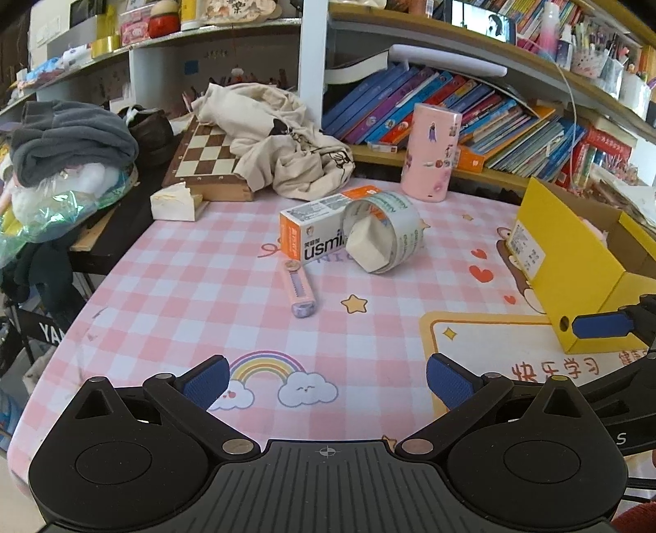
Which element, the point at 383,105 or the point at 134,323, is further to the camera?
the point at 383,105

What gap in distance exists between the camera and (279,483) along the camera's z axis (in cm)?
4.9

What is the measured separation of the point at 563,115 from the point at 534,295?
0.687 metres

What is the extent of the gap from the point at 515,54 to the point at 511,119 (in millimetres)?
167

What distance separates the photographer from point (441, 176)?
47.5 cm

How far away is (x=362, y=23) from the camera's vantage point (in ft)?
1.504

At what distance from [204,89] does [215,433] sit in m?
0.923

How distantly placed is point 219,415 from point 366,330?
0.490 ft

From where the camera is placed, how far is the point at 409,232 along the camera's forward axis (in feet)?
0.989

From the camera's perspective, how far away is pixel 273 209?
1.455 feet

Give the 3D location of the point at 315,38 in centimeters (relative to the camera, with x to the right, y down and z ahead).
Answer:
(-2.3, -41.2, 39.4)

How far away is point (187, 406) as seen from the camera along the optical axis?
0.238 feet

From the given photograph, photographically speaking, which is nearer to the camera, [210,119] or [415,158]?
[210,119]

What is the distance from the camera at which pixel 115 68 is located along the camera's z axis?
612 mm

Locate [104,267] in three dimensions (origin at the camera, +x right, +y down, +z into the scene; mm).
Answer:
(-310, -23, 339)

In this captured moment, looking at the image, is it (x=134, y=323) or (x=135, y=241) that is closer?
(x=134, y=323)

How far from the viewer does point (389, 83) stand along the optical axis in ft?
1.691
